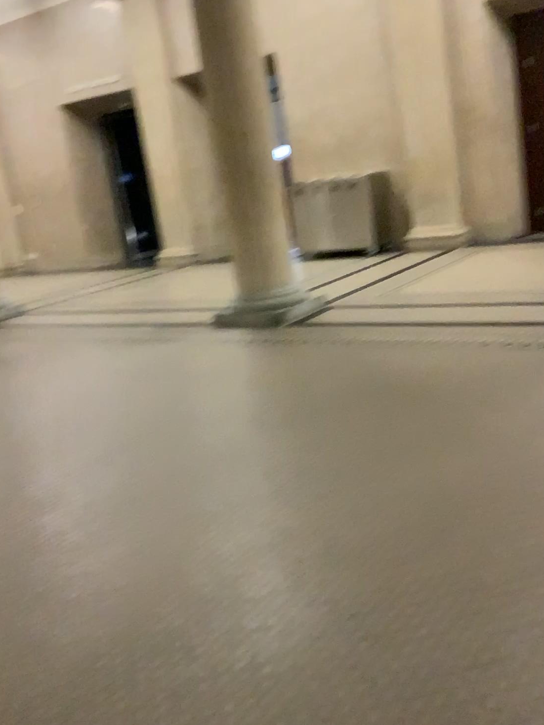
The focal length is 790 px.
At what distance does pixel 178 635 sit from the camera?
2.44 meters

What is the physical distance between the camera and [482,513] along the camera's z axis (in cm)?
290

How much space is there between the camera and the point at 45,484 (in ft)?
12.7

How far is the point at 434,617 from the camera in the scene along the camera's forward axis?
233cm

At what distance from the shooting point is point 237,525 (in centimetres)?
313

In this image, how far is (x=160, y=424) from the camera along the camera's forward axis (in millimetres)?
4553

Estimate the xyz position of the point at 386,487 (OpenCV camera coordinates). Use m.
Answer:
(0.47, 0.51, 3.25)

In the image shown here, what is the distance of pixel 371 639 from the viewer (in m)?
2.27

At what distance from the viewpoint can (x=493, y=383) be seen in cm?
434

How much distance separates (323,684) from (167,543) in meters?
1.09

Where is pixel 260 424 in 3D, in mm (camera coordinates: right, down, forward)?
(-64, 336, 4301)

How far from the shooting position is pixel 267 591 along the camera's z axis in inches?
103

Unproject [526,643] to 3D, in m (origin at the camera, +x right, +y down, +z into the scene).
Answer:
(0.68, 0.75, 2.15)
